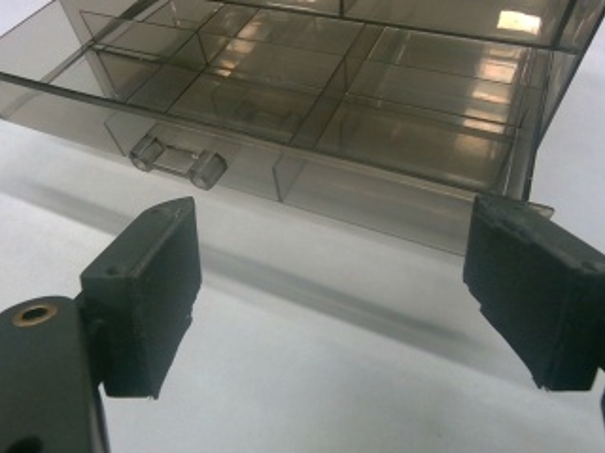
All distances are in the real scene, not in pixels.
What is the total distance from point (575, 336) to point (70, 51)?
244 mm

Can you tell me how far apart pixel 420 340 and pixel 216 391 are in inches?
2.94

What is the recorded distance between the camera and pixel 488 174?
0.190m

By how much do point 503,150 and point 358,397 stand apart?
13.7 cm

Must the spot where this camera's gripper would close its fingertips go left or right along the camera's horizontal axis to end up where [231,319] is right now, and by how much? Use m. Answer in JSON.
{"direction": "left", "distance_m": 0.036}

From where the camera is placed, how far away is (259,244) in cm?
18.1

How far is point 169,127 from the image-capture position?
137 mm

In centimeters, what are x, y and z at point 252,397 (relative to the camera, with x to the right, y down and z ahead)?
(-1.7, 5.8, 14.0)

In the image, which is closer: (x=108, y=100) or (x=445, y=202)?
(x=445, y=202)

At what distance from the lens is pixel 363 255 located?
0.174 m

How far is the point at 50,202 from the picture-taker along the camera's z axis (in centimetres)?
20.2

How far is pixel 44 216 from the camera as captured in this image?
197mm

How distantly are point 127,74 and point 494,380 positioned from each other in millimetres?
231

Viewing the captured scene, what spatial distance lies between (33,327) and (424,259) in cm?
14.2

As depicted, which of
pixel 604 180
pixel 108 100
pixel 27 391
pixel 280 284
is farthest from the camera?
pixel 604 180

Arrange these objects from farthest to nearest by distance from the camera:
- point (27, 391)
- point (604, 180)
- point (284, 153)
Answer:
1. point (604, 180)
2. point (284, 153)
3. point (27, 391)

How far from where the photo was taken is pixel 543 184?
0.195m

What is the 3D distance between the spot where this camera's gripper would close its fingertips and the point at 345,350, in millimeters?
53

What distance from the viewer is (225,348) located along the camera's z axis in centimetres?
15.1

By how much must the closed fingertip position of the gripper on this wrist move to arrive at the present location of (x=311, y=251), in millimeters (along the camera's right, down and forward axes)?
(-5, 5, 65)

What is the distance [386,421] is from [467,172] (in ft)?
0.388

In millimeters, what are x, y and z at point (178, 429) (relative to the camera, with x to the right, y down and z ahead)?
(-41, 67, 135)

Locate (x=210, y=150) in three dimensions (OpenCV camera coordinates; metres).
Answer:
(-0.030, -0.025, 0.136)

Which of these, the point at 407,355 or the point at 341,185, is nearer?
the point at 341,185

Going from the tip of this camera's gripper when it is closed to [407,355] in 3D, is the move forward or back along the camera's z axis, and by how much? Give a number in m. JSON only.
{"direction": "forward", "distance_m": 0.034}

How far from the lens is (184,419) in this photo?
0.137 metres

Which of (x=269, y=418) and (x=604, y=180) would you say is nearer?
(x=269, y=418)
